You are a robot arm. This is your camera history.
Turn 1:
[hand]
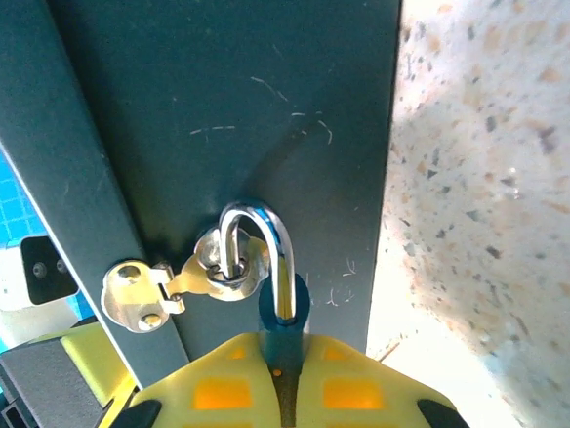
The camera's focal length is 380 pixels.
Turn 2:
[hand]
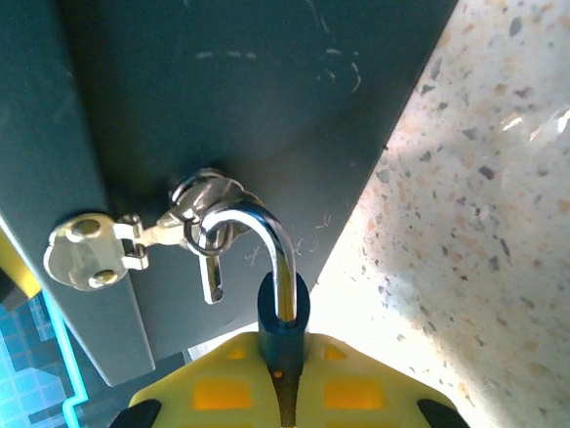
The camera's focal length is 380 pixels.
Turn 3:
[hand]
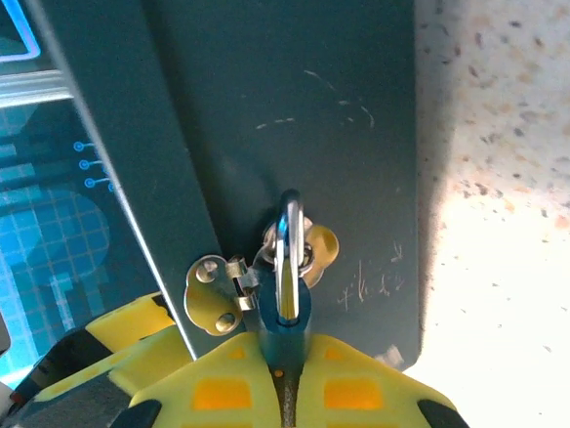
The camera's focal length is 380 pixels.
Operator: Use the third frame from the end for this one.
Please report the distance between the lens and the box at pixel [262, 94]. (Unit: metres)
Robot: 0.072
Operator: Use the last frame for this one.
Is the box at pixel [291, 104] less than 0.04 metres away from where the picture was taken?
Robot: No.
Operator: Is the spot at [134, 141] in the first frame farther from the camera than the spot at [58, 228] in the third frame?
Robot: No.
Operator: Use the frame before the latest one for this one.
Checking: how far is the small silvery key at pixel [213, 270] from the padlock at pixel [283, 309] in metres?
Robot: 0.019
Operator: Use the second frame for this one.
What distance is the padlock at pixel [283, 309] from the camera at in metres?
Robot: 0.073
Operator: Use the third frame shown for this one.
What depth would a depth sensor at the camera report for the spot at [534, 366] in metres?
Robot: 0.105
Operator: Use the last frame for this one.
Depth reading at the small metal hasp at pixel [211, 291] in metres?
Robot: 0.092
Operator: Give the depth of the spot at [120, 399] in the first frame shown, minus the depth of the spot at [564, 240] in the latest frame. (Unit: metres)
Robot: 0.079
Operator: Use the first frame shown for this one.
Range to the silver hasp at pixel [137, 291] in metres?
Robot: 0.084
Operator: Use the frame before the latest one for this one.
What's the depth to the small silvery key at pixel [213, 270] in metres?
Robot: 0.083
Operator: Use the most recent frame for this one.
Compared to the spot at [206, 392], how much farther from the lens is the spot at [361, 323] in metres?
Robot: 0.056
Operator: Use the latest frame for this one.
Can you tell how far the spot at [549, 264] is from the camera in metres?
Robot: 0.094
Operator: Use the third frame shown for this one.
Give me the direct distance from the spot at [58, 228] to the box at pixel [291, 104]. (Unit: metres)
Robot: 0.768
